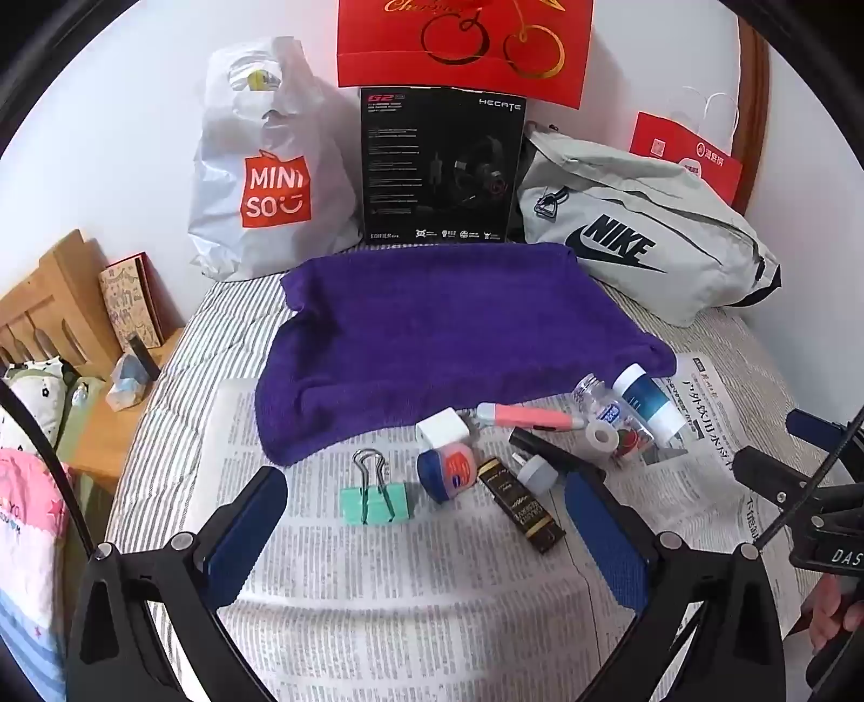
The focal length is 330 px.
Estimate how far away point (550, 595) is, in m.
0.162
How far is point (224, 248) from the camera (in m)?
0.348
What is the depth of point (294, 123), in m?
0.242
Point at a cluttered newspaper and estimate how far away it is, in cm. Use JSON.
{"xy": [442, 605], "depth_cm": 16.1}
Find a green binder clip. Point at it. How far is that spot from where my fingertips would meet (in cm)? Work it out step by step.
Where the fingertips would meet: pixel (426, 461), depth ≈ 13.1 cm
Green binder clip: pixel (382, 505), depth ≈ 19.9 cm
Forward = object depth - fingertip depth = 19.9 - 13.1 = 6.8 cm
Right of the fingertips ≈ -2.8 cm
Down from the fingertips ≈ 4.8 cm
Distance = sqrt(forward^2 + right^2 + down^2) = sqrt(6.8^2 + (-2.8)^2 + 4.8^2) = 8.8 cm
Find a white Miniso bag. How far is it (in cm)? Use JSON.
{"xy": [274, 201], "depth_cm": 30.4}
